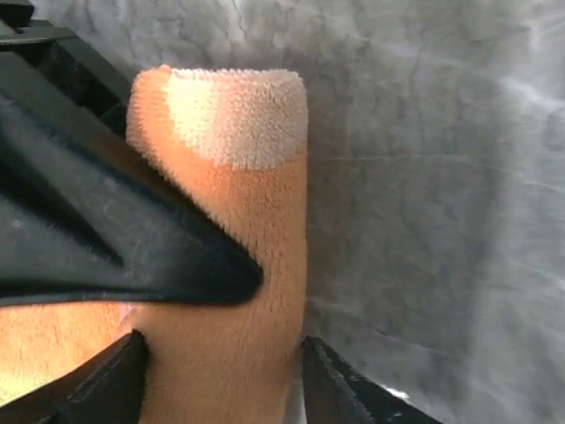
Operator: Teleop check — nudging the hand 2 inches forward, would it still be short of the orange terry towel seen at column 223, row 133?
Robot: no
